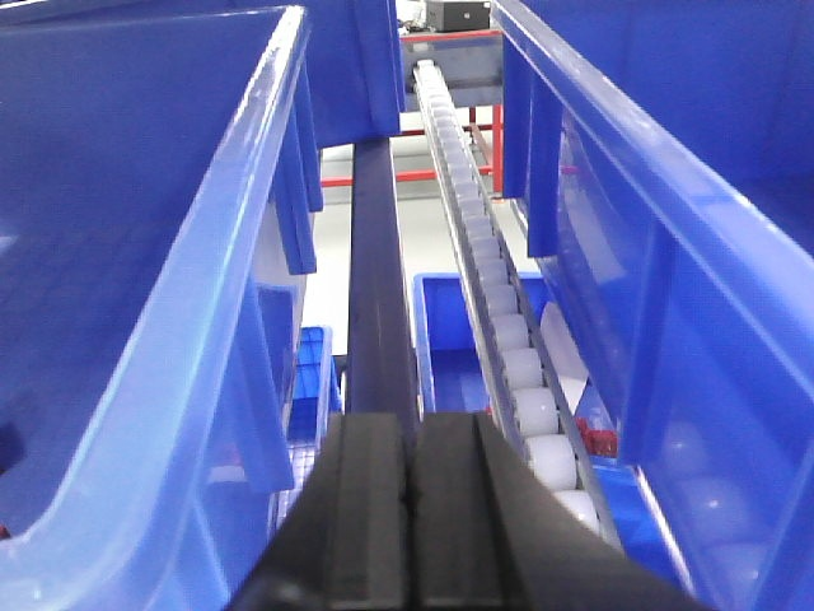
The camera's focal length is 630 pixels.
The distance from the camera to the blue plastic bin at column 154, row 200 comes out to 54.3cm.
